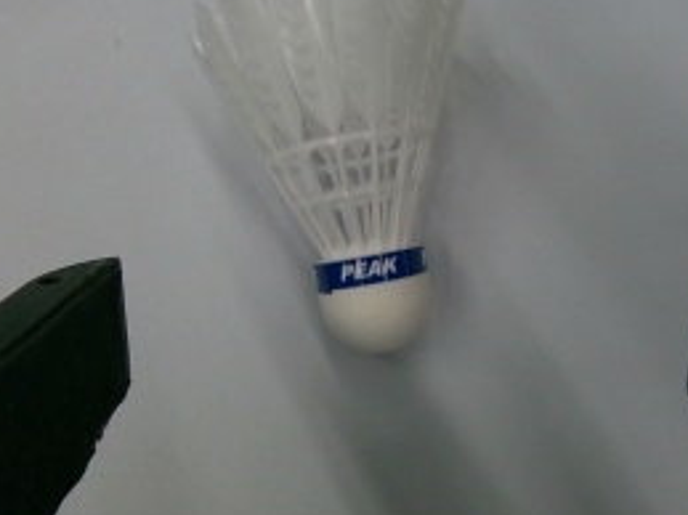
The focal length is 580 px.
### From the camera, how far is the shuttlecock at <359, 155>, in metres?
Somewhere near 0.120 m.

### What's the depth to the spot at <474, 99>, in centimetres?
The spot at <474, 99> sits about 15.6 cm away.

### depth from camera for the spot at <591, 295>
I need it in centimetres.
About 14.1 cm.

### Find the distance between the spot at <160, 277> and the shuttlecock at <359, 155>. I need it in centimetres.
Straight line: 6.8 cm.

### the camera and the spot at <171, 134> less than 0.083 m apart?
Nope

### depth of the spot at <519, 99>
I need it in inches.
6.1 in, roughly.

